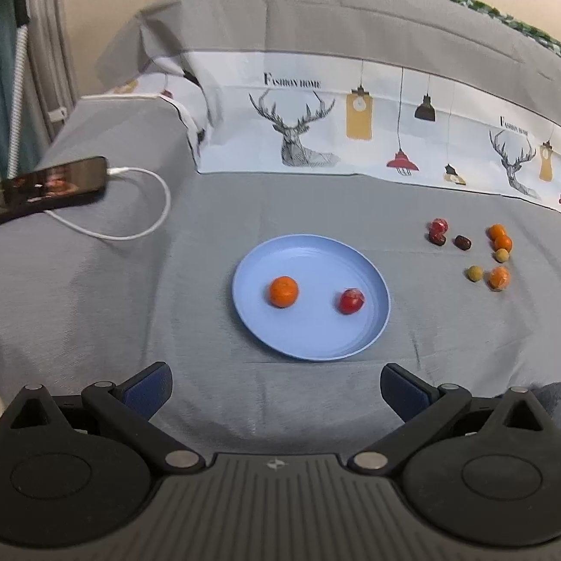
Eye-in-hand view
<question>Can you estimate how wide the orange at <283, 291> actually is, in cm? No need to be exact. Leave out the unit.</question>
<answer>4</answer>
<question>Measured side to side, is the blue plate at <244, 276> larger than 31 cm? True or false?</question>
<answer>False.</answer>
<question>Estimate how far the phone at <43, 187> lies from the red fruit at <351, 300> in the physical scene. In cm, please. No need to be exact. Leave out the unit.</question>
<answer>39</answer>
